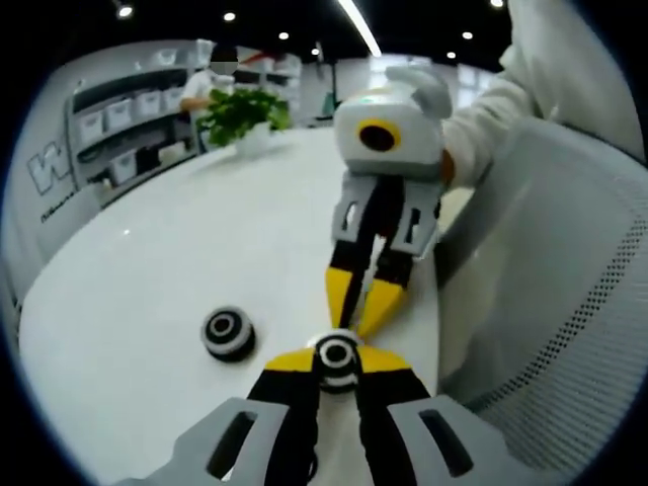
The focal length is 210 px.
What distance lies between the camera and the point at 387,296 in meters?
0.13

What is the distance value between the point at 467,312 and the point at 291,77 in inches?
187.35

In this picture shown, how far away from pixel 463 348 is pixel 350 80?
5457 mm

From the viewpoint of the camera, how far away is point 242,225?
0.967 ft

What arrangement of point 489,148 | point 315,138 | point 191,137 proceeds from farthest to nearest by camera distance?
1. point 191,137
2. point 315,138
3. point 489,148

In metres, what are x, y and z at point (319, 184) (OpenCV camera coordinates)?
(-0.025, -0.129, 0.417)

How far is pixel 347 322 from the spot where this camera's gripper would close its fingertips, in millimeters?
40

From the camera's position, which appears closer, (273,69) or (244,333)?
(244,333)

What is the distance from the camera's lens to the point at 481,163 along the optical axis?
0.18 meters

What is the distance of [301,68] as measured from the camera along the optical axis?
3714mm

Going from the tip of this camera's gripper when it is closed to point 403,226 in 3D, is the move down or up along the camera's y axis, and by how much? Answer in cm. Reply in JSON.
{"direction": "up", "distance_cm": 7.4}

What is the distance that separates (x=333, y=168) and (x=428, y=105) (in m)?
0.43

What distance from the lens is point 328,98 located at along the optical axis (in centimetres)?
168.5

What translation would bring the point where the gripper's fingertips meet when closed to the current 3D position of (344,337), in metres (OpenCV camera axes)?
(0.005, -0.001, 0.016)

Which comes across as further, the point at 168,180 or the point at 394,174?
the point at 168,180

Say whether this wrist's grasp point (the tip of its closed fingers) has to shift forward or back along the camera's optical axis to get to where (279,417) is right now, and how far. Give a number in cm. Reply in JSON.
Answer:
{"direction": "back", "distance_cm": 6.6}

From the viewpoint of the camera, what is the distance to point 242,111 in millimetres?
585

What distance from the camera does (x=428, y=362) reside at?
129 millimetres

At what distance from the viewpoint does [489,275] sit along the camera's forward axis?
15.4 cm

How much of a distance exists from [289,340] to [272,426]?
108mm

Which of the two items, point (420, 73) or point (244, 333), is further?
point (244, 333)

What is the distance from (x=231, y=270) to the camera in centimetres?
21.5

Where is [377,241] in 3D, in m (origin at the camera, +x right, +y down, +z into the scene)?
(0.053, -0.009, 0.251)

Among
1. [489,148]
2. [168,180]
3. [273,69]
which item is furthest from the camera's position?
[273,69]

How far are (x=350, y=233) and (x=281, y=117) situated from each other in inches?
28.37

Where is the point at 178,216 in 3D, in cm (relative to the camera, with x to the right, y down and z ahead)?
(-30.4, -6.6, 34.6)

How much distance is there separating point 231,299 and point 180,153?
2624 millimetres
